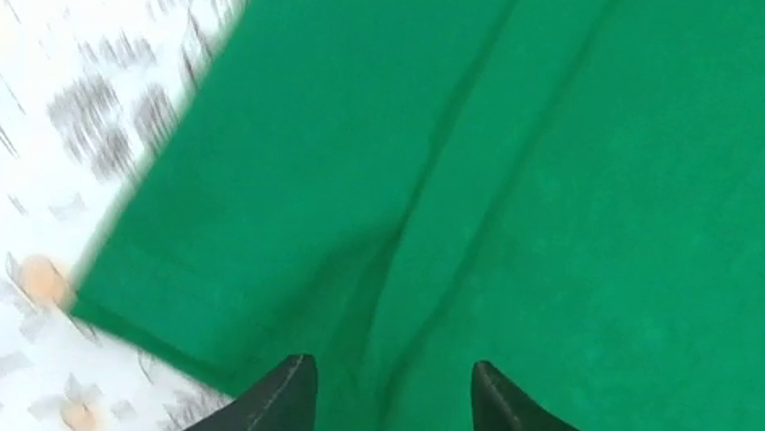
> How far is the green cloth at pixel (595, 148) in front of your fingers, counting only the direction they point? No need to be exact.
69 mm
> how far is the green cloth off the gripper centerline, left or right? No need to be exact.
Right 59 mm
